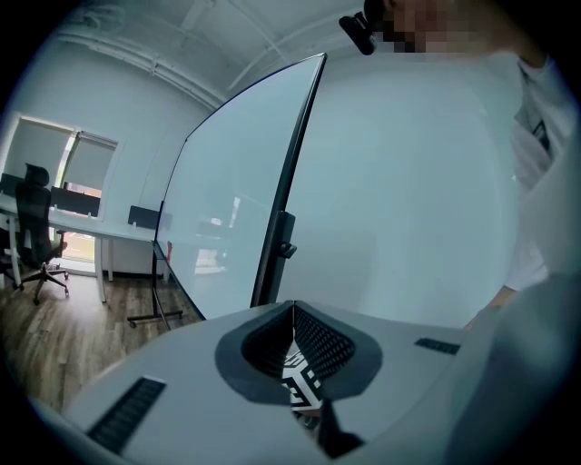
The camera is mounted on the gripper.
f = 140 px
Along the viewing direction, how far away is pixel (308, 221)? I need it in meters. 0.956
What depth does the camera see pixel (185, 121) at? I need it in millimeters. 1418
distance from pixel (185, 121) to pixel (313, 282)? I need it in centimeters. 271.9
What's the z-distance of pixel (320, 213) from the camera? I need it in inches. 35.9
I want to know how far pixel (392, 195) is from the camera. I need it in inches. 26.4
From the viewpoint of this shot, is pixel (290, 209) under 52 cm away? no
